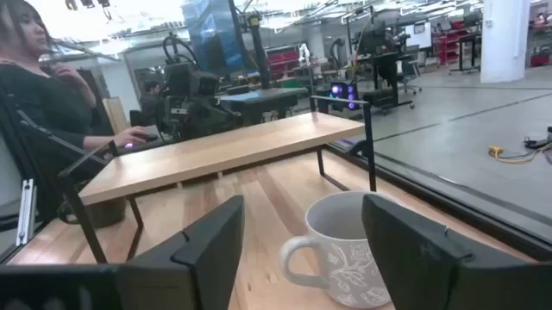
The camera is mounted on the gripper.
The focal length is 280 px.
Which object lies further away from the lens, the surface at (x=488, y=54) or the white mug at (x=346, y=250)? the surface at (x=488, y=54)
Compare the surface at (x=442, y=145) with the surface at (x=216, y=77): which one is closer to the camera? the surface at (x=216, y=77)
Is the surface at (x=517, y=193) nearer to the camera than the surface at (x=305, y=34), or the other way round? the surface at (x=517, y=193)
If I'm looking through this camera, how far away is the surface at (x=132, y=29)? A rough figure will do. Write numbers in words. three hundred forty-one centimetres
What's the camera's distance to the surface at (x=482, y=140)? A rough figure will do. Write numbers in words. two hundred ninety-four centimetres
